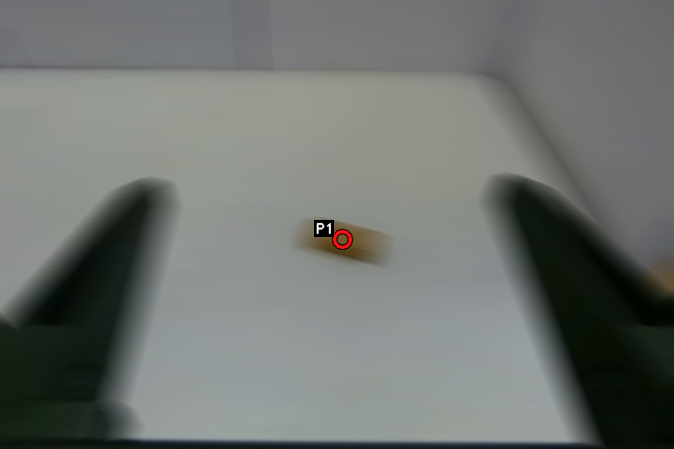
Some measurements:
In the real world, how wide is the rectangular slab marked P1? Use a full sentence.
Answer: The estimated width of the rectangular slab marked P1 is 1.1 inches.
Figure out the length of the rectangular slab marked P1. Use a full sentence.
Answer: From one end to the other, the rectangular slab marked P1 is roughly 2.2 inches.
